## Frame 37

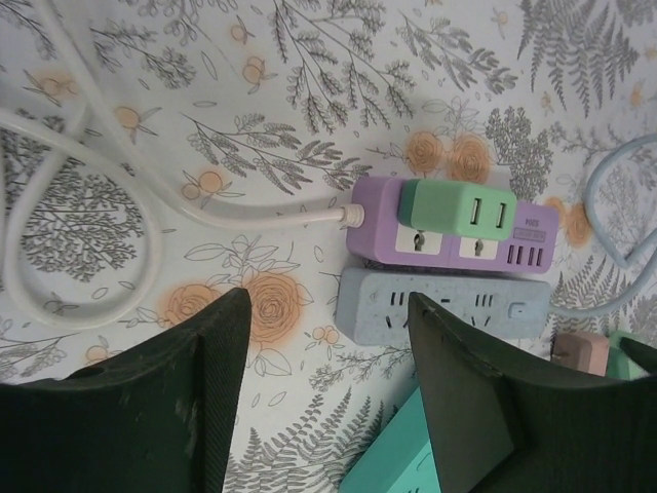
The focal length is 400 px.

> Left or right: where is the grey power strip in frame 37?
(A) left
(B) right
(B)
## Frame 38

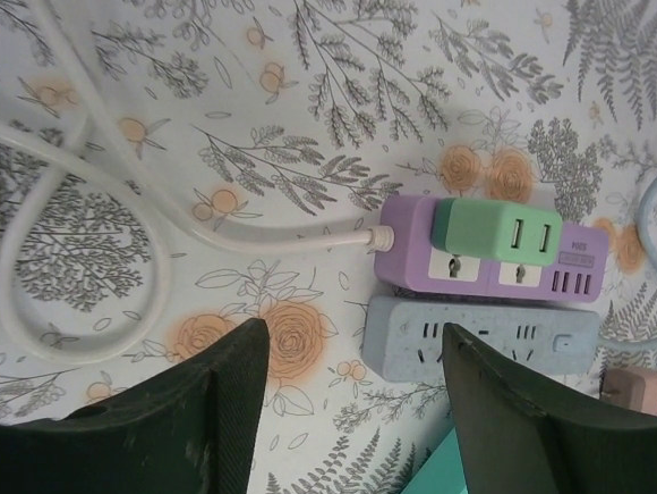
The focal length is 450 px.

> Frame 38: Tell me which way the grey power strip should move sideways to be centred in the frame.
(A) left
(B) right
(A)
